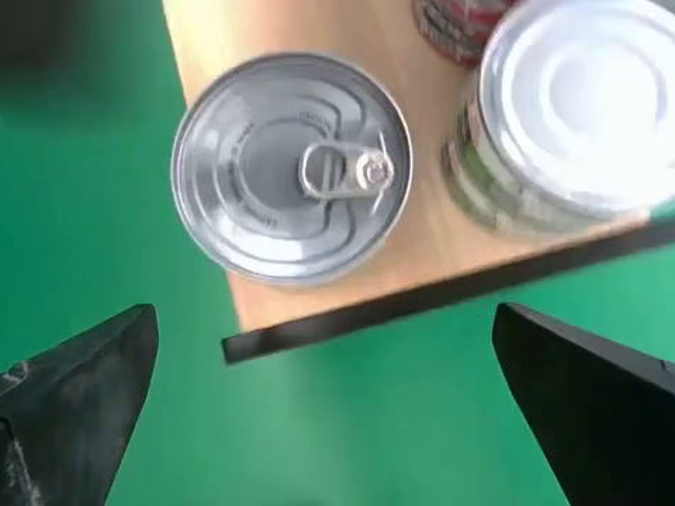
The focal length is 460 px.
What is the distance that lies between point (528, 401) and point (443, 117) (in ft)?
0.550

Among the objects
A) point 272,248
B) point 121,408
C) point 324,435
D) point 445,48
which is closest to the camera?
point 121,408

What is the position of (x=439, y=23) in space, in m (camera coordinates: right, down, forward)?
(0.047, -0.108, 0.219)

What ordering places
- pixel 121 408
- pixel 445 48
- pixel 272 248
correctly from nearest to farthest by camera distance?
pixel 121 408 → pixel 272 248 → pixel 445 48

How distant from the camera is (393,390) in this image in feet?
1.153

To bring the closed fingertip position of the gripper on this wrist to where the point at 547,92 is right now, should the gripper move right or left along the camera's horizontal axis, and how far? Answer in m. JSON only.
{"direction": "right", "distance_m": 0.074}

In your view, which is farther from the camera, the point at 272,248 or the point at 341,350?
the point at 341,350

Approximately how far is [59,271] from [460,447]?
34.9 centimetres

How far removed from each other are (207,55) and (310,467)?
0.291 meters

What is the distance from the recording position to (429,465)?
34.4cm

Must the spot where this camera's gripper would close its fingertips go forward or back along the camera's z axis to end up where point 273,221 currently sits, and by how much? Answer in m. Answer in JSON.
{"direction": "forward", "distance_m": 0.054}

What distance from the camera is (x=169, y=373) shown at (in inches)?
13.91

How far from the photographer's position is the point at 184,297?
1.188ft

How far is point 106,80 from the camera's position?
390 mm

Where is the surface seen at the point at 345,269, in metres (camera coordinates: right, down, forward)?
(0.002, 0.006, 0.161)

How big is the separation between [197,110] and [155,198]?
0.232 meters

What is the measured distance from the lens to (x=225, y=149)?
168mm

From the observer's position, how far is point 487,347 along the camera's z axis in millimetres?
356

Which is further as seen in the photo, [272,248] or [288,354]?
[288,354]

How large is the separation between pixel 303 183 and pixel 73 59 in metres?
0.356

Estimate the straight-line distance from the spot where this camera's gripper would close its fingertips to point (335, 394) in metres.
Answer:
0.257

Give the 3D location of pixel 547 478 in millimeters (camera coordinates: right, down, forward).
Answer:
(151, 163, 343)

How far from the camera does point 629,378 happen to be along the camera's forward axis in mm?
75

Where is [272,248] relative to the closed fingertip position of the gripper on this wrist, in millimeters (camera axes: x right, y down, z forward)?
(-24, -20, 52)

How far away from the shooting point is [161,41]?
39.5 centimetres

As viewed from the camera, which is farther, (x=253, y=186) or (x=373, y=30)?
(x=373, y=30)

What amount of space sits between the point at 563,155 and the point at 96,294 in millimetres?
347
